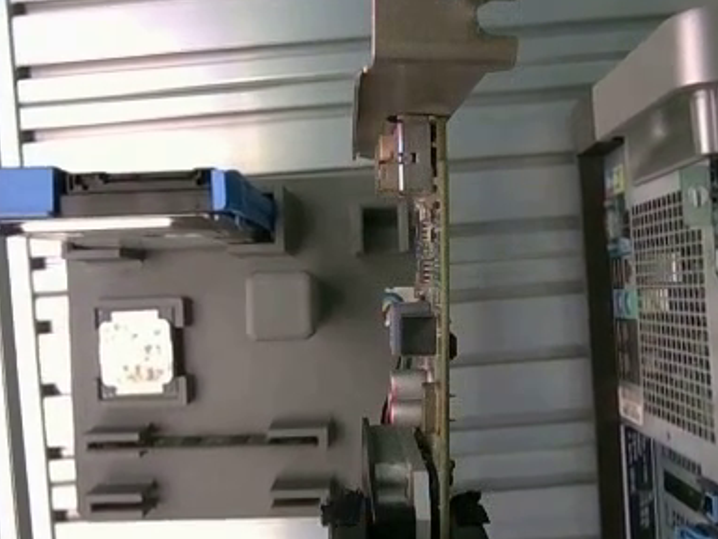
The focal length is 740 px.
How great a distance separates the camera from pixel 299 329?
30.9 centimetres

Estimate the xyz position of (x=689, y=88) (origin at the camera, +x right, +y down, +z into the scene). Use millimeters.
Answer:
(132, -72, 292)

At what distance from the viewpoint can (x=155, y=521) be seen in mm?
453

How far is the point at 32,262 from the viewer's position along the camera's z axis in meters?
0.468

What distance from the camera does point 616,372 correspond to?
429 mm

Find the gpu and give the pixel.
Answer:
[424, 308]

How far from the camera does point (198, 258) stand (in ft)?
1.478

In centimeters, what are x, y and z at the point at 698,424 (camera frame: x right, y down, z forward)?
(15.2, 6.9, 32.1)

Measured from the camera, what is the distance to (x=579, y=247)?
0.449m

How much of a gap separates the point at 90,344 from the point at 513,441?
0.875ft

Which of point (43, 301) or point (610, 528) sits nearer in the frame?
point (610, 528)

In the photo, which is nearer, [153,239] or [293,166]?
[153,239]

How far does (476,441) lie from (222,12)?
310 millimetres

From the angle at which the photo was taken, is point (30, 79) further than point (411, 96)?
Yes

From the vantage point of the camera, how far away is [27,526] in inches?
18.17

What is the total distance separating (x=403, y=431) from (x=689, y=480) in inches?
9.44

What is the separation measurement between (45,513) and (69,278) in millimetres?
151

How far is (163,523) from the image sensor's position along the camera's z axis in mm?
459
